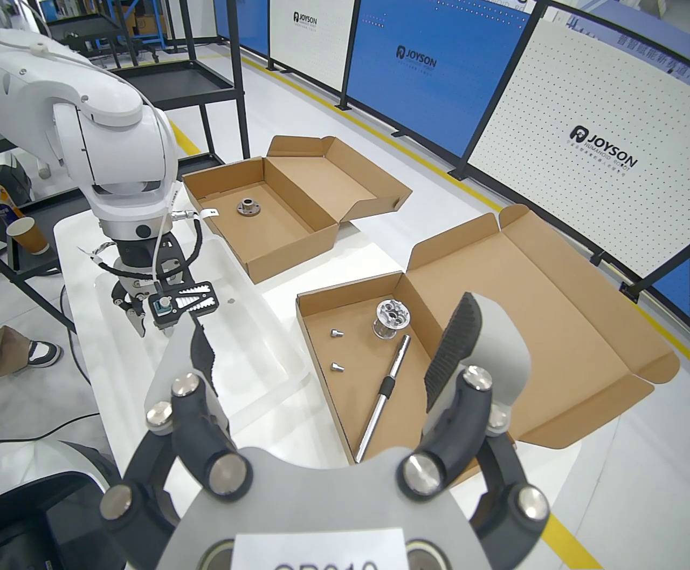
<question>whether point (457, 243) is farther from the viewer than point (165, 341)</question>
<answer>Yep</answer>
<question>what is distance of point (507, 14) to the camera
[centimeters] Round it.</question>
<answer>131</answer>
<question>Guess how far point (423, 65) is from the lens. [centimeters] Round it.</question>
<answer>176</answer>
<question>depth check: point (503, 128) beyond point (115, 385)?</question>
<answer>Yep</answer>
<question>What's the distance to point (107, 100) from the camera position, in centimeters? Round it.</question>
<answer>21</answer>
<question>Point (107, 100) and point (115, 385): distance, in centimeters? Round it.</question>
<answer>36</answer>
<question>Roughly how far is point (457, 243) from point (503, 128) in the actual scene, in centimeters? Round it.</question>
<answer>172</answer>
